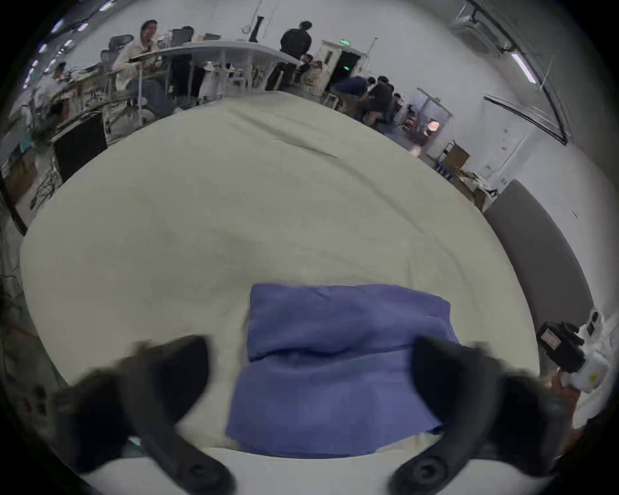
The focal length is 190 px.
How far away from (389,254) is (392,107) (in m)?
4.197

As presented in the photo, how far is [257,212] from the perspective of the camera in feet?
0.755

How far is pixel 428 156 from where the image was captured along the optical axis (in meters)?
5.705

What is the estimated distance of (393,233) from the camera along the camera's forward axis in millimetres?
317

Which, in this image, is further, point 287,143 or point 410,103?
point 410,103

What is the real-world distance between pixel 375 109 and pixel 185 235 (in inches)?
158.81

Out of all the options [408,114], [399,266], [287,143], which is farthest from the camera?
[408,114]

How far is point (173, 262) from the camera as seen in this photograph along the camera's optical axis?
0.164m

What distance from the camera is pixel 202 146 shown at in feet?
0.934

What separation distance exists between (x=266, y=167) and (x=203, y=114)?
1.098 ft

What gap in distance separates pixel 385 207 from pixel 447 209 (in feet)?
1.540

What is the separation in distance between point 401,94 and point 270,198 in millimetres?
7300

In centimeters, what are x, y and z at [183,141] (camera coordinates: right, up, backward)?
(-25.5, 21.4, -27.9)

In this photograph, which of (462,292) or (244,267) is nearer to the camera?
(244,267)

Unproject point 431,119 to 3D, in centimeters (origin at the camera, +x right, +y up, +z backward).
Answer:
(450.0, 470.1, -478.4)

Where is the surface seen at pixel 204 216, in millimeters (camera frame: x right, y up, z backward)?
(-130, 39, -205)

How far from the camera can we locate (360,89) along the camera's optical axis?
8.966ft

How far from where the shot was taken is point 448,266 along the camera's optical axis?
0.337m

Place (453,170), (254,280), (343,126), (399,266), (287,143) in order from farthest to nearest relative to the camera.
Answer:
(453,170) > (343,126) > (287,143) > (399,266) > (254,280)

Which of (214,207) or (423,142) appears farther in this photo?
(423,142)

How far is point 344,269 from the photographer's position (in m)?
0.225

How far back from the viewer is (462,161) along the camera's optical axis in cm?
379.8

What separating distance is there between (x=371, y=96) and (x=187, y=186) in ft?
13.352
